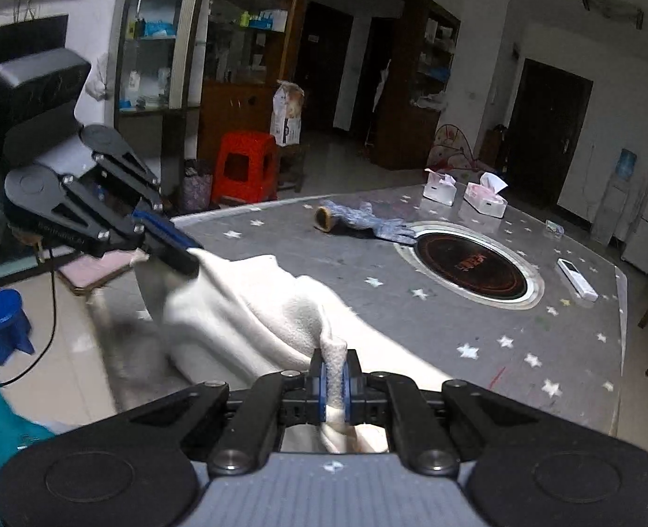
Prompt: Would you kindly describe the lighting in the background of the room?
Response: Rather dim

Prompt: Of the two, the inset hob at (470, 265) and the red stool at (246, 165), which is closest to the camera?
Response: inset hob

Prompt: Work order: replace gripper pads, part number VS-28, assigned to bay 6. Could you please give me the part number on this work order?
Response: VS-28

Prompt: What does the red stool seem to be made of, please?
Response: Plastic, it seems

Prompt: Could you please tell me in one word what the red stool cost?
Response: Unknown

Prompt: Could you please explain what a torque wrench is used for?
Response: A torque wrench is used to tighten bolts or nuts to a specific torque.

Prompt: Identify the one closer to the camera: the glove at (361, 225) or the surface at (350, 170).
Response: glove at (361, 225)

